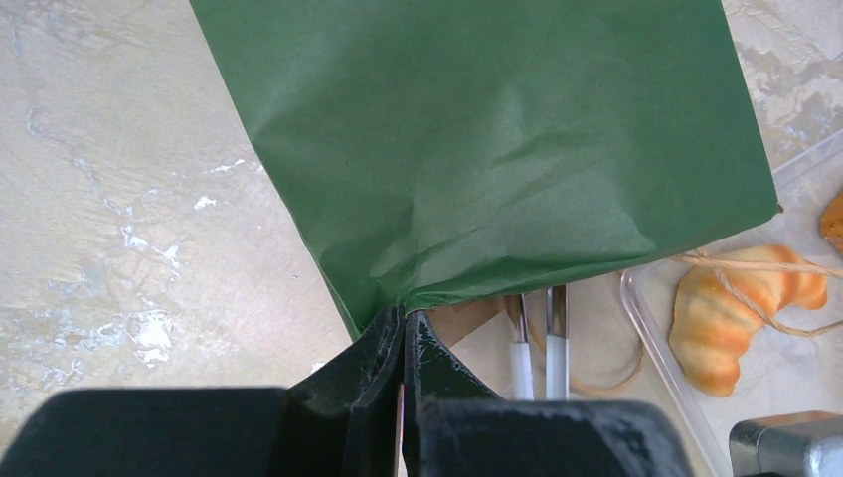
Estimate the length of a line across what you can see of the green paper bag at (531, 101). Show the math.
True size ≈ 24.4 cm
Edge pixels: (267, 170), (734, 50)
Size in the image = √((734 - 267)² + (170 - 50)²) = 482 px
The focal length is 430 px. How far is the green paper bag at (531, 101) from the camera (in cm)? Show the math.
Distance = focal length · true size / size in the image = 430 · 24.4 / 482 = 21.8 cm
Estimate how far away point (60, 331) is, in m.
0.263
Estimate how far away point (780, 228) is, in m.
0.310
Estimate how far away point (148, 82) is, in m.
0.264
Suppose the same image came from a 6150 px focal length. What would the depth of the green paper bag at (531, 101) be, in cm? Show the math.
Distance = focal length · true size / size in the image = 6150 · 24.4 / 482 = 311.3 cm
